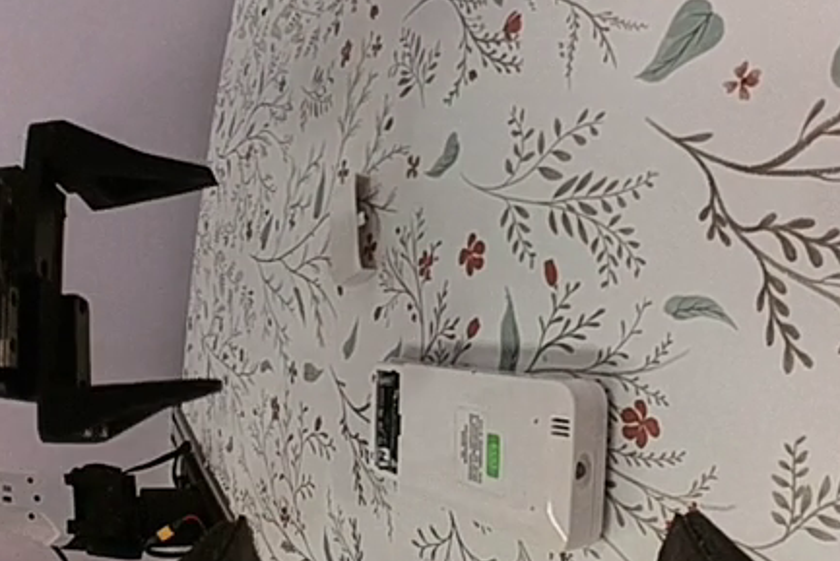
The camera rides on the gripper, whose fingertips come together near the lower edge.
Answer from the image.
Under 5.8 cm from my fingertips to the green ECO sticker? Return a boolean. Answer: False
